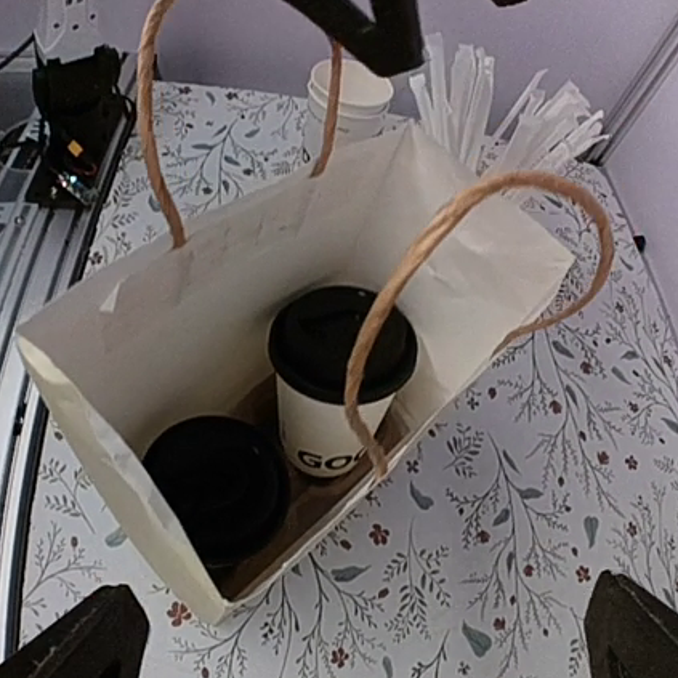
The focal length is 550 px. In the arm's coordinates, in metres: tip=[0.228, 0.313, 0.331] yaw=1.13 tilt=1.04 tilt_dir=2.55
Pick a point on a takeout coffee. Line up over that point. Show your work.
Takeout coffee: pixel (314, 330)
Going straight down, the gripper lands at: (254, 645)
Error right in the picture: about 0.014 m
Error up in the picture: about 0.169 m
Picture right, in the arm's axes = (cos(yaw), sin(yaw)) = (cos(1.13), sin(1.13)) = (0.427, 0.904)
Picture up, in the arm's axes = (-sin(yaw), cos(yaw)) = (-0.904, 0.427)
Move = error right * picture right + error up * picture up = 0.014 * (0.427, 0.904) + 0.169 * (-0.904, 0.427) = (-0.147, 0.085) m
New position = tip + move = (0.228, 0.313) + (-0.147, 0.085) = (0.081, 0.398) m
Length of the move = sqrt((-0.147)^2 + 0.085^2) = 0.170 m
Already lined up (within 0.02 m)? 0.170 >= 0.02, so no
